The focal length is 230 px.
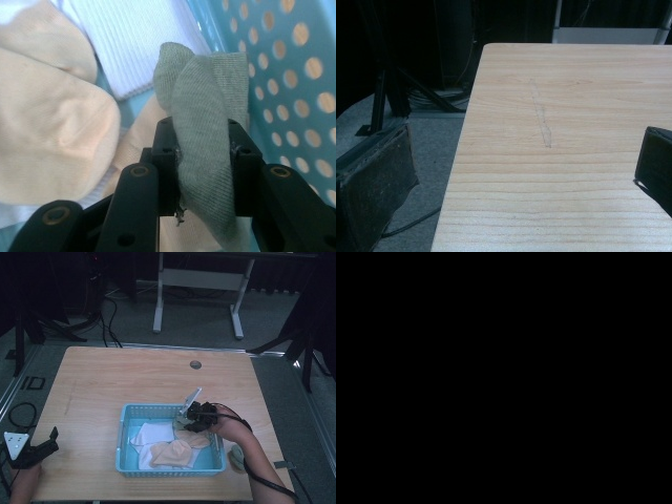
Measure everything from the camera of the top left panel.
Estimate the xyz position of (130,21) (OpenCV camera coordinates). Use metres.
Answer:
(-0.024, -0.069, 0.150)

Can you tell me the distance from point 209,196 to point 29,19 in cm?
14.8

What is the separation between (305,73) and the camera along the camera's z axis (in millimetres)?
96

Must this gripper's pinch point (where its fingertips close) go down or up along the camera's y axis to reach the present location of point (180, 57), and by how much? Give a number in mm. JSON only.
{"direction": "up", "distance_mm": 41}

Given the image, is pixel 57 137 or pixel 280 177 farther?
pixel 57 137

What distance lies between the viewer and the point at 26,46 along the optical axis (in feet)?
0.44

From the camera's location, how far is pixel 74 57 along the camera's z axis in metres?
0.14

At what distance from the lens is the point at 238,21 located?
0.13 m

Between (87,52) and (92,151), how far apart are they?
2.44 inches

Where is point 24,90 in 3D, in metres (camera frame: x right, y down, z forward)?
(-0.080, -0.020, 0.129)

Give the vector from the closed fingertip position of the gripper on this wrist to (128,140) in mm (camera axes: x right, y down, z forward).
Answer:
(-36, 2, 29)

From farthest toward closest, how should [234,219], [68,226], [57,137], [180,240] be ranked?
[57,137], [180,240], [234,219], [68,226]

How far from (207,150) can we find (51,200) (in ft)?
0.32

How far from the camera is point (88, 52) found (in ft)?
0.48

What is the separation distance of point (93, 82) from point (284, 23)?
0.11 metres

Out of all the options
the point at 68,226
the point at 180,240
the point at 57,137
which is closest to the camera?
the point at 68,226

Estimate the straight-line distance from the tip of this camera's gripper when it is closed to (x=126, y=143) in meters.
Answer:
0.05

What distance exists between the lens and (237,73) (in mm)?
106

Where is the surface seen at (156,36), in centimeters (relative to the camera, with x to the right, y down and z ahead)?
(-0.7, -5.9, 15.1)

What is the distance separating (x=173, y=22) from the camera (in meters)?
0.15

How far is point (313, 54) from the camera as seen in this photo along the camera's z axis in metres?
0.09

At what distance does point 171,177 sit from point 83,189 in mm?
72

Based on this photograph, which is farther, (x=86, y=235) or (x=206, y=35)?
(x=206, y=35)

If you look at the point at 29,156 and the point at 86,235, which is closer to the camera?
the point at 86,235

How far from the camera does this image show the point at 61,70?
13.3 centimetres

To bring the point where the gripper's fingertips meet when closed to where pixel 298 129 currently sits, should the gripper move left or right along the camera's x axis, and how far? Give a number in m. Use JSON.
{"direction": "right", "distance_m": 0.054}
